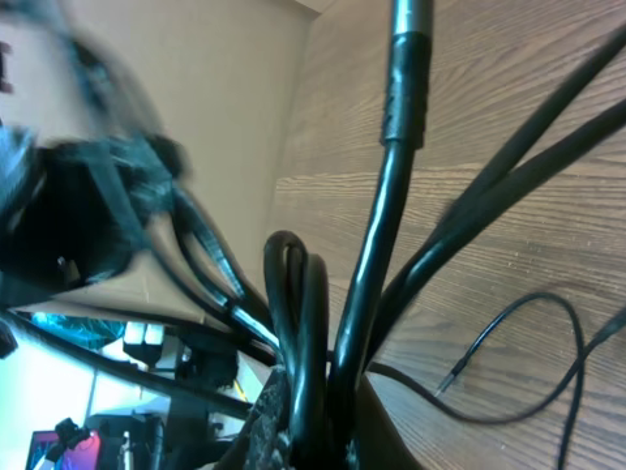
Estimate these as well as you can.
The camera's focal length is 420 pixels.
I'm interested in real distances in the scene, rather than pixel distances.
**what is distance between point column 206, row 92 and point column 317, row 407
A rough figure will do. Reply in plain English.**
Just about 96 cm.

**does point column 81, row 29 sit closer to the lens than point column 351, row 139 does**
no

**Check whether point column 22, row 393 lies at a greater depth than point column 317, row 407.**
yes

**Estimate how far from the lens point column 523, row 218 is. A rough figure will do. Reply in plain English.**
It's about 36 cm away.

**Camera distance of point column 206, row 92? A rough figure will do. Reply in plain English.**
It's about 94 cm away.

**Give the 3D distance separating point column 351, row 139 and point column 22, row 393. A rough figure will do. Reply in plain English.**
392 cm or so.

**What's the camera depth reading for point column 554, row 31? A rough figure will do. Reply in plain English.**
Somewhere near 37 cm.

